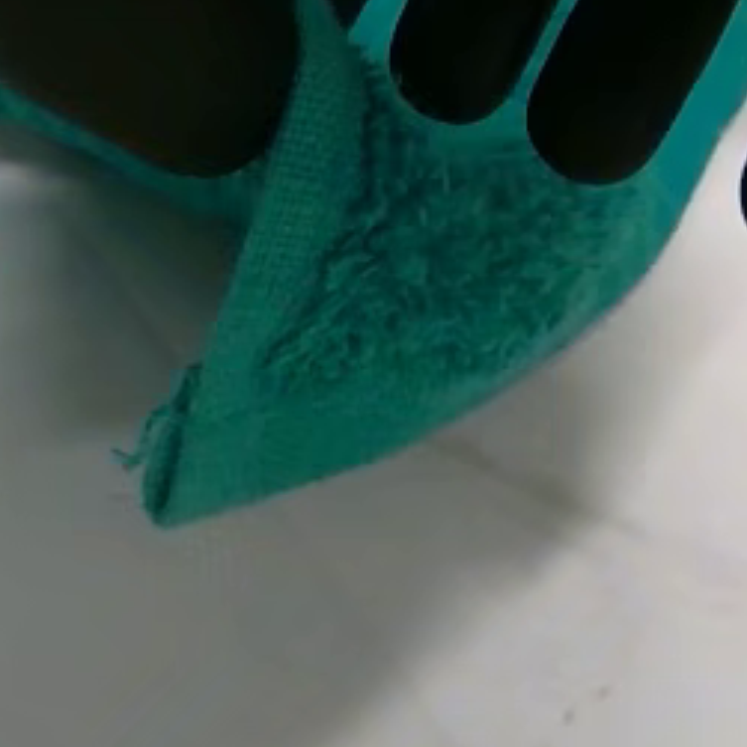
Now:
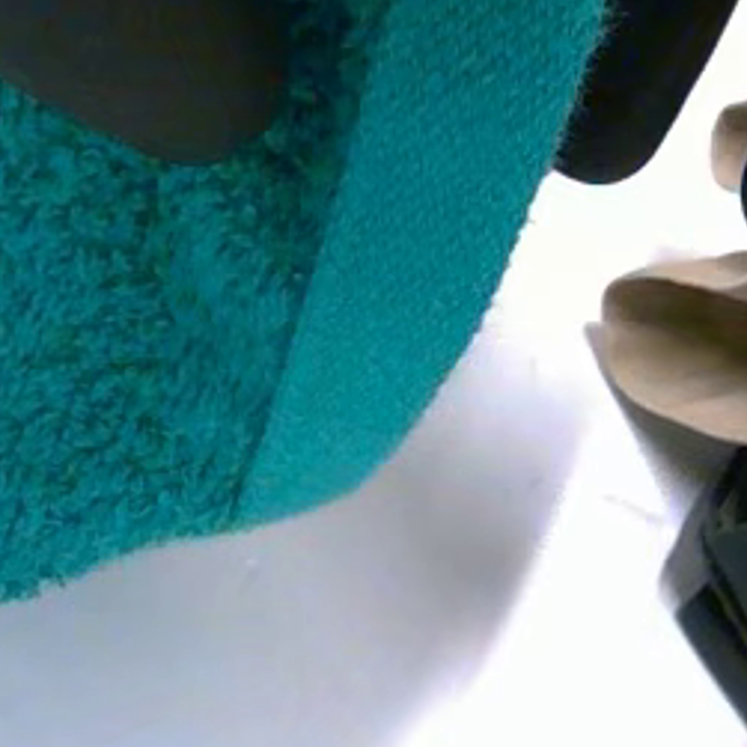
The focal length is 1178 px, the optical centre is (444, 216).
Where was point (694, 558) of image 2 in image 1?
out of view
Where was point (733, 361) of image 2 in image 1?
out of view
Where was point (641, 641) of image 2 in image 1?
out of view
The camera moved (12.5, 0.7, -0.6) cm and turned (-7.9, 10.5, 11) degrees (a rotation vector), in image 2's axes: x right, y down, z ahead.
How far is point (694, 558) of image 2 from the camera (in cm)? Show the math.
Same point in image 1: out of view, so can't triangulate
Depth ≈ 25.6 cm
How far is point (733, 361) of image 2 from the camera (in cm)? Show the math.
Same point in image 1: out of view, so can't triangulate
Depth ≈ 28.5 cm
